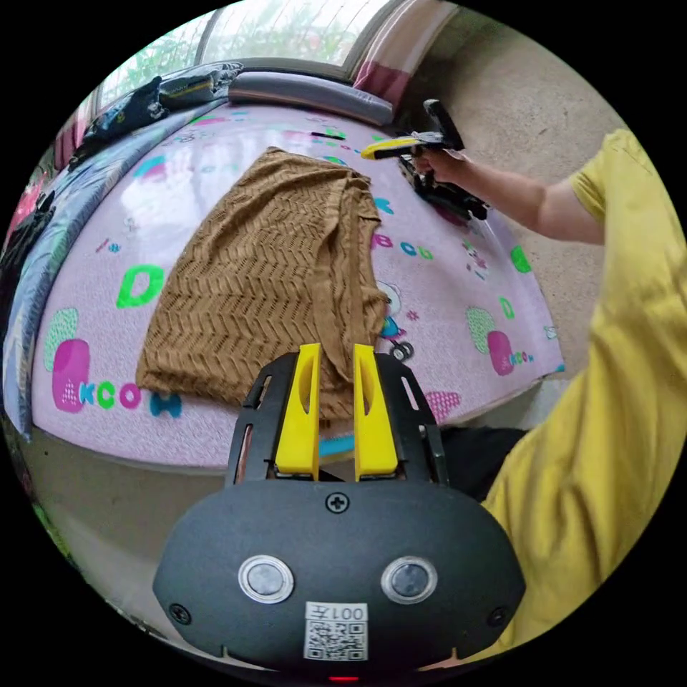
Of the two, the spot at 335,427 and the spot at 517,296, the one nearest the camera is the spot at 335,427.
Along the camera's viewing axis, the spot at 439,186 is 498 mm out.
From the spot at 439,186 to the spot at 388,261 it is 444 mm.
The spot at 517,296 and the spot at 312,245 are 785 mm apart.
